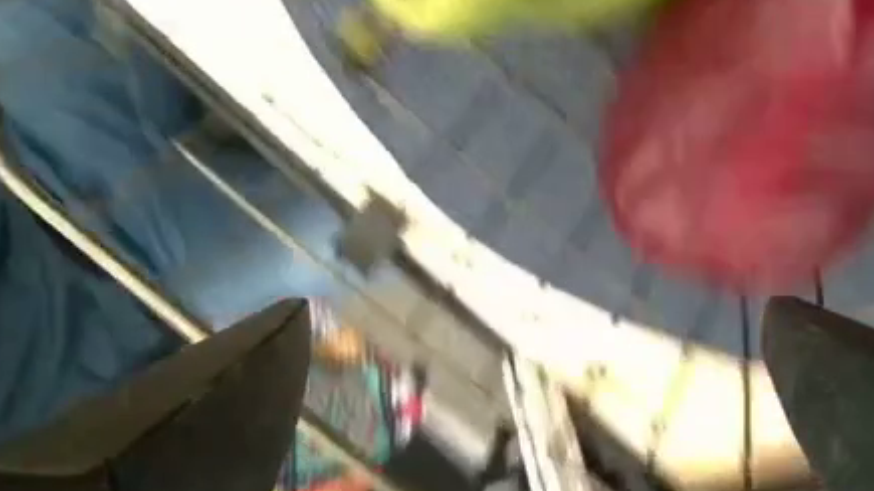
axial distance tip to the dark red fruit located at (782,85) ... 2.9 centimeters
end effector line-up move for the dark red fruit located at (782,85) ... 4.9 centimeters to the right / 3.5 centimeters up
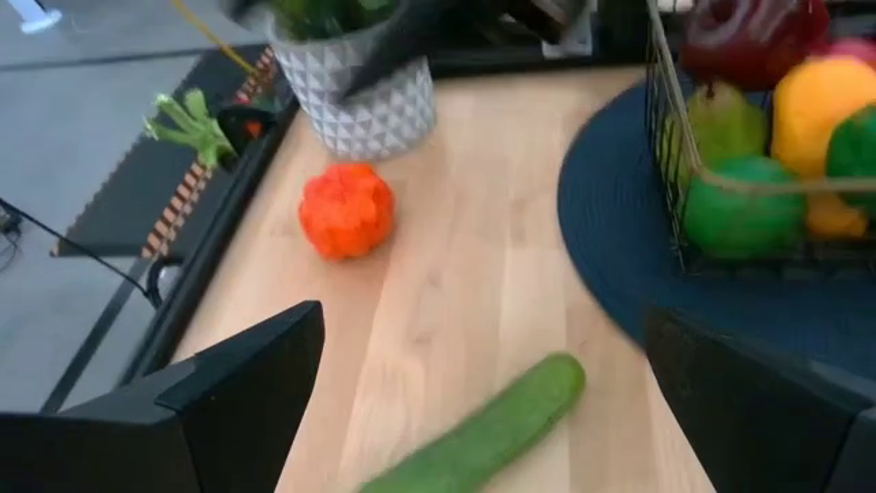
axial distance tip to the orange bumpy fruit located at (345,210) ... 23.1 centimeters
